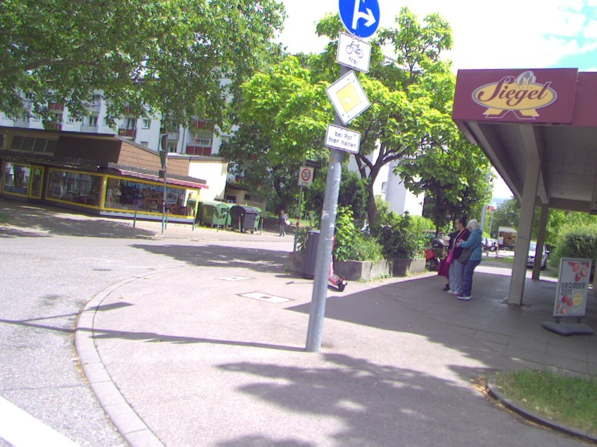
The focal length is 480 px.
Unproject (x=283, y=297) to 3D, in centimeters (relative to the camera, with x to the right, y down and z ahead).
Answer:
(-26, 127, 858)

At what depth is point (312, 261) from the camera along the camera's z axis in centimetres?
1069

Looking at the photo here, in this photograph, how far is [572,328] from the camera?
6.99 meters

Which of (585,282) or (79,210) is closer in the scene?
(585,282)

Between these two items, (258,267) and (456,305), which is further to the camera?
(258,267)

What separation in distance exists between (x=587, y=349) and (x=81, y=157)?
2605 cm

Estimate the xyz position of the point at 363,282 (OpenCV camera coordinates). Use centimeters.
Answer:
(149, 129, 1070)

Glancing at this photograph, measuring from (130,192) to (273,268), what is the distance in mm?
16211

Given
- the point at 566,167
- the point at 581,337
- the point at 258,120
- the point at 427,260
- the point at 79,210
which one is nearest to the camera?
the point at 581,337

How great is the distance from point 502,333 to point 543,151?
4013 mm

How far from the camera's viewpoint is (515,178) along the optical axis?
1243 cm

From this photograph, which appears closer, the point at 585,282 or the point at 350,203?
the point at 585,282

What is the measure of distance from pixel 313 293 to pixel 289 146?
5.85 m

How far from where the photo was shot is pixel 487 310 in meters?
8.37

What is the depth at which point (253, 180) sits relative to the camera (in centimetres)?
3376

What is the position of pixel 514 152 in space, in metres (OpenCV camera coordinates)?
(4.93, -1.56, 10.42)

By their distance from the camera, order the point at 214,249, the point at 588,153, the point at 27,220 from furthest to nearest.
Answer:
the point at 27,220 → the point at 214,249 → the point at 588,153

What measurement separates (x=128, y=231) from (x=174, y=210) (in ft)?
25.0

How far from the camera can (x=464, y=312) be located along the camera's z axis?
8176mm

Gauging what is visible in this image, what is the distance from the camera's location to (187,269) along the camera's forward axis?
11.5 m

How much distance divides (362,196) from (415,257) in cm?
382

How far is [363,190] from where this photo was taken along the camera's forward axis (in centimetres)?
1138

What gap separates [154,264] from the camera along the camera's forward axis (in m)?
11.9
